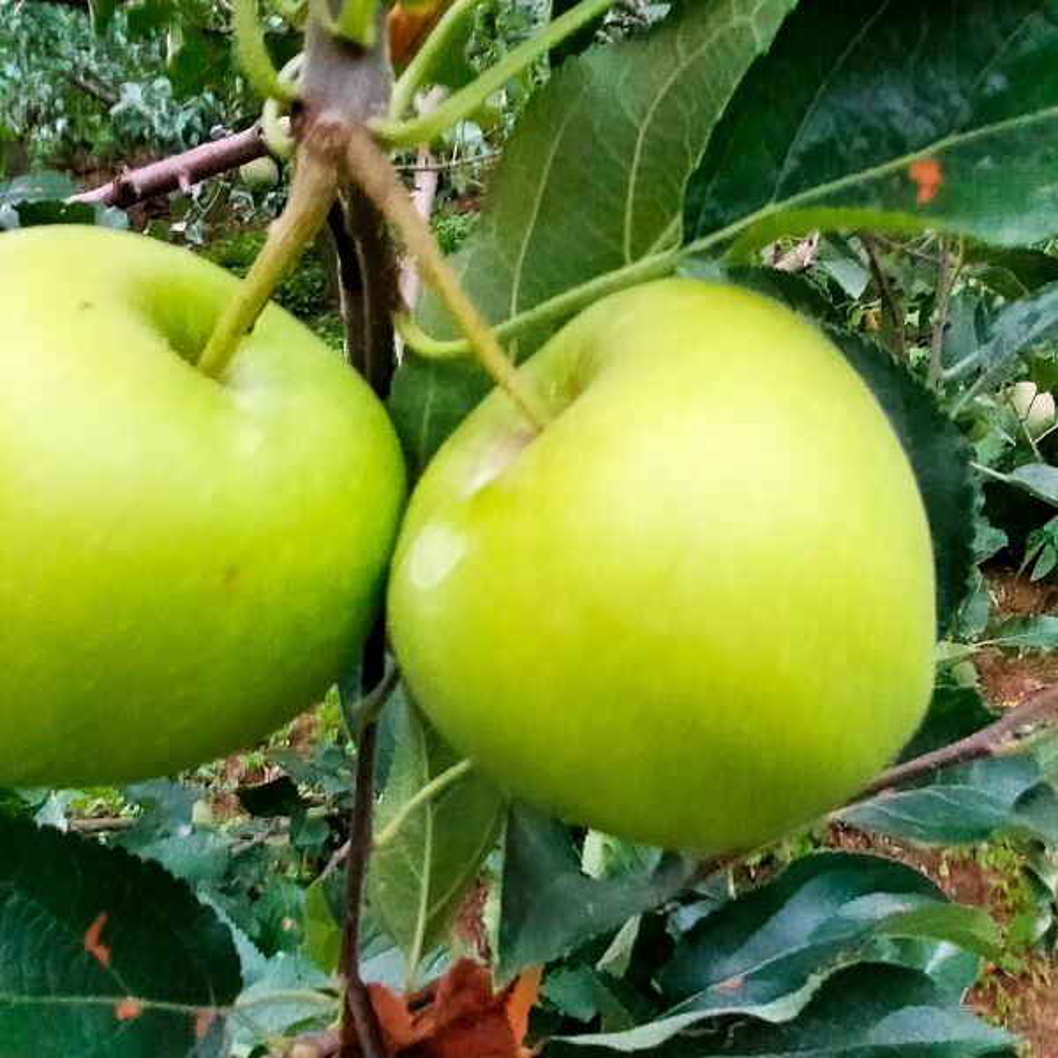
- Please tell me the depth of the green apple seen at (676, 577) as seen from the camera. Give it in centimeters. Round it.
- I'd estimate 23 centimeters.
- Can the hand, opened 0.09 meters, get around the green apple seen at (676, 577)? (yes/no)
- Yes
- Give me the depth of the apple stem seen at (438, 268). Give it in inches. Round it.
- The depth is 10 inches.
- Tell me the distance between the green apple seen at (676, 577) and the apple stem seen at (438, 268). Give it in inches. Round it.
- 2 inches
